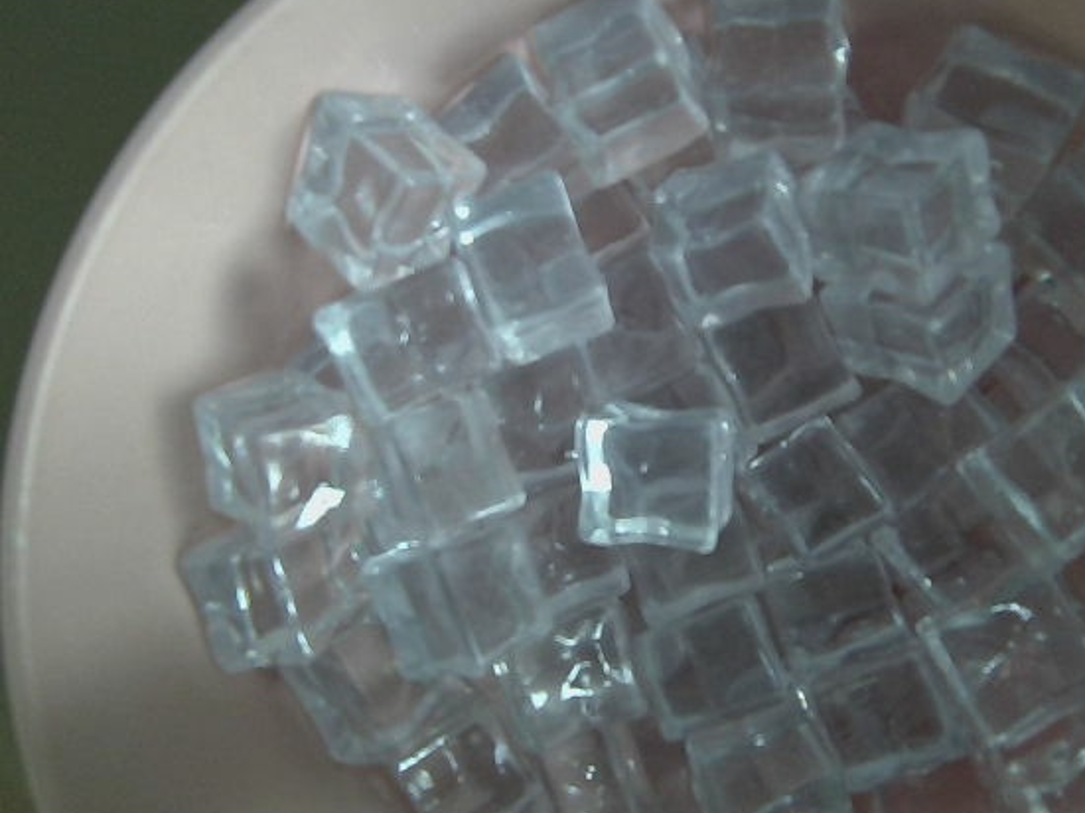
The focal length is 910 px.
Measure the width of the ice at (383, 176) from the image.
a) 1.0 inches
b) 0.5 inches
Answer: a) 1.0 inches
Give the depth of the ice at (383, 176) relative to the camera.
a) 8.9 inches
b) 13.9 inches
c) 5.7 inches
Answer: c) 5.7 inches
